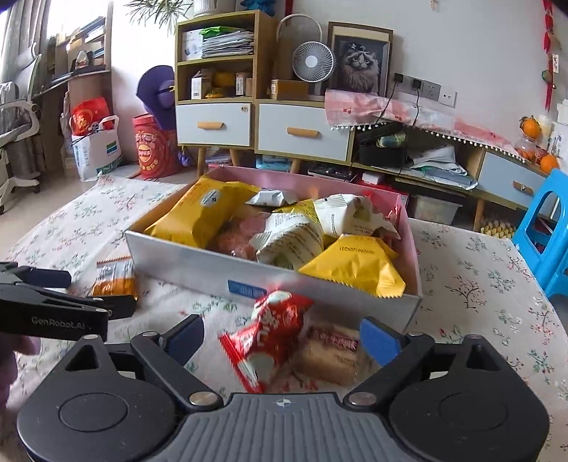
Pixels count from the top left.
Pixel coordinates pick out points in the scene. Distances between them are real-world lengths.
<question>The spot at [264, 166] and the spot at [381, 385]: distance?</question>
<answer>113.7cm</answer>
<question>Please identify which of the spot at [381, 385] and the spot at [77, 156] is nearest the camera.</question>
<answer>the spot at [381, 385]</answer>
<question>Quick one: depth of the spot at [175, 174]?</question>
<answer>135.0cm</answer>
